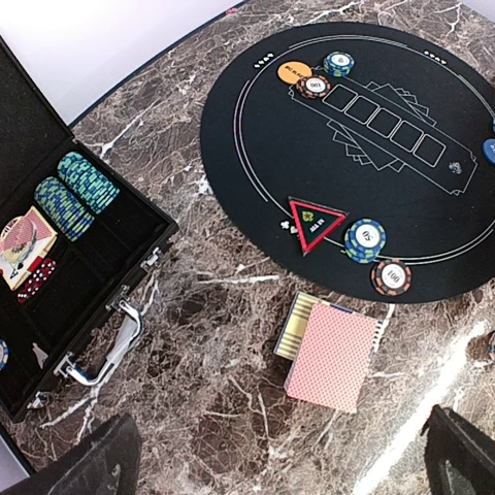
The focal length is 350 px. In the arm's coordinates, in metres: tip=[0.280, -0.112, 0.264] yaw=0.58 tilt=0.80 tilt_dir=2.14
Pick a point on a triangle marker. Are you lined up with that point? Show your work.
Triangle marker: pixel (317, 221)
Spot straight below the gripper: (279, 399)
Error right in the picture ≈ 0.045 m
Error up in the picture ≈ 0.187 m
Picture right, in the arm's axes = (cos(yaw), sin(yaw)) = (cos(0.58), sin(0.58)) = (0.836, 0.548)
Picture up, in the arm's axes = (-sin(yaw), cos(yaw)) = (-0.548, 0.836)
Move = error right × picture right + error up × picture up = 0.045 × (0.836, 0.548) + 0.187 × (-0.548, 0.836) = (-0.065, 0.181) m
New position = tip + move = (0.280, -0.112) + (-0.065, 0.181) = (0.215, 0.069) m
Distance to move = √((-0.065)² + 0.181²) = 0.192 m
Lined up (within 0.02 m)? 0.192 ≥ 0.02, so no
